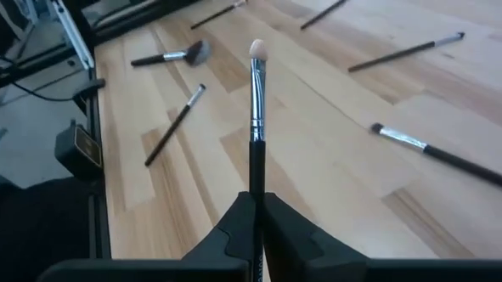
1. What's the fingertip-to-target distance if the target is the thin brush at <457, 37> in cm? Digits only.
38.7
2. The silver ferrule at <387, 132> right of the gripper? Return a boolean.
true
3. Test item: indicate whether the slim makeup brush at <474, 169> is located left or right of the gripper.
right
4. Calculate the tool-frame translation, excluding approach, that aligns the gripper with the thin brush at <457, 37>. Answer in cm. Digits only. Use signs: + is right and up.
(26.6, 7.2)
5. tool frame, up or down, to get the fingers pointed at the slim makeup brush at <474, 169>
down
